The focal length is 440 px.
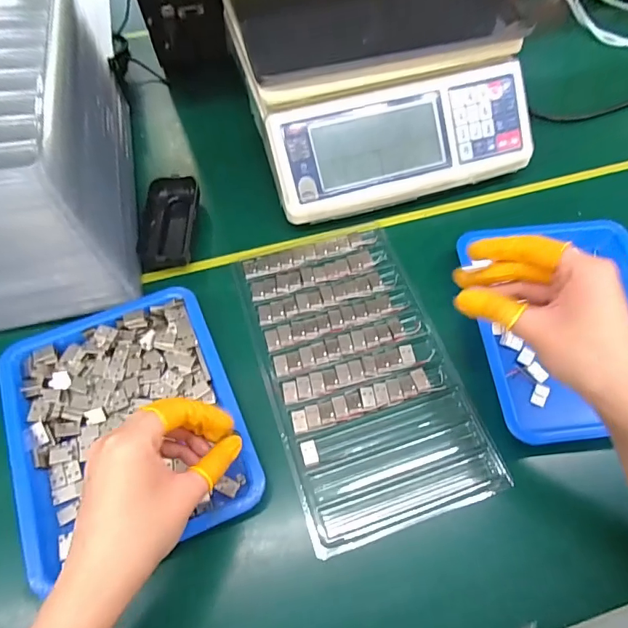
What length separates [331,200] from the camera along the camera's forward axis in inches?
18.00

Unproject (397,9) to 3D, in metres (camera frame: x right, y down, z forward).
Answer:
(0.114, -0.400, 0.626)

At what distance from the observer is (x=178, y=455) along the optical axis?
0.993 feet

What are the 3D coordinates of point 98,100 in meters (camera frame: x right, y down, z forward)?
(-0.211, -0.207, 0.472)

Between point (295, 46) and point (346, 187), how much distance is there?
0.812 feet

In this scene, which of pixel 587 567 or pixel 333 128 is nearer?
pixel 587 567

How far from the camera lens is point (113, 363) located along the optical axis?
1.300 feet

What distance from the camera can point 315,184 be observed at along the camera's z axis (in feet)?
1.494

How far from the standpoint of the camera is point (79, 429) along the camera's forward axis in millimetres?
370

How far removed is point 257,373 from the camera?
1.299 feet

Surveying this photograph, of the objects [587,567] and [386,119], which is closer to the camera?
[587,567]

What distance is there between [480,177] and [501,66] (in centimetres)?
10.8

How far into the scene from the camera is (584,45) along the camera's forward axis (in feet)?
2.158

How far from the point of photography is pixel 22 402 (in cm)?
37.2

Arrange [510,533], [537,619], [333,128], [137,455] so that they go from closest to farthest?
[137,455], [537,619], [510,533], [333,128]

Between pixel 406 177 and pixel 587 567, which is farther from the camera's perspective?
pixel 406 177

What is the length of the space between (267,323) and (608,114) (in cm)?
54.4

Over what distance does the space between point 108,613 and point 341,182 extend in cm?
40.1

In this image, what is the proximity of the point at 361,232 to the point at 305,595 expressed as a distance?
0.342m

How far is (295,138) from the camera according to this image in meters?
0.447

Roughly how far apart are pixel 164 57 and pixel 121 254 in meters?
0.324

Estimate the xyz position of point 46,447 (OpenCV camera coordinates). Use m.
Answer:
(-0.218, 0.110, 0.359)

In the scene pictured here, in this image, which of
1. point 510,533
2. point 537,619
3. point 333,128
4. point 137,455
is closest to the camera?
point 137,455
